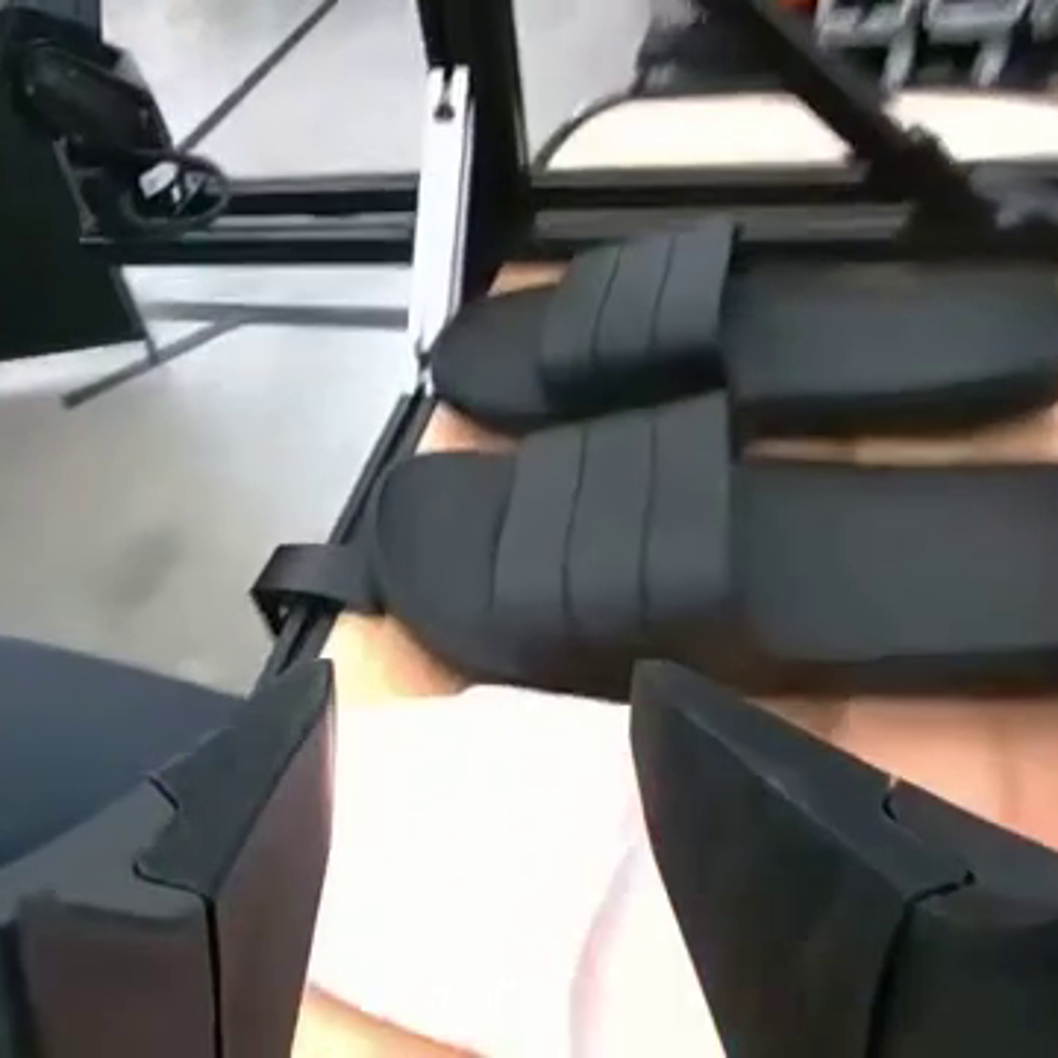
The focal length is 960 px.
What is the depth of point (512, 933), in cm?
23.5
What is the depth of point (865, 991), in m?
0.063
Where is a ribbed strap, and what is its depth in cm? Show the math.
Position in the image: (636, 307)
Edge pixels: (548, 319), (720, 302)
Span in pixels = √((720 − 548)² + (319 − 302)²) = 173 px
Actual span ≈ 7.2 cm
Distance from the camera = focal length × actual span ÷ span in pixels = 960 × 7.2 ÷ 173 = 40.0 cm
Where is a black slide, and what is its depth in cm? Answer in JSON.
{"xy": [844, 348], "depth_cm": 37.7}
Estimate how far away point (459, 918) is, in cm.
24.4
